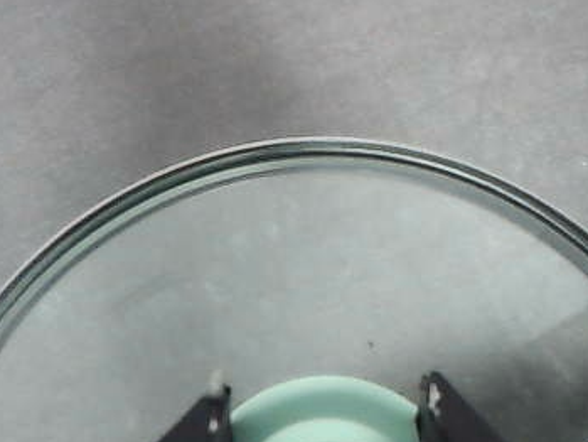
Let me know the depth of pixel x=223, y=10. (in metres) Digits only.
0.455
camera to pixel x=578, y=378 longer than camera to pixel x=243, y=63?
Nope
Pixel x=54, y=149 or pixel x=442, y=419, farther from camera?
pixel x=54, y=149
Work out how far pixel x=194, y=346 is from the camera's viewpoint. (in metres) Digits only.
0.382
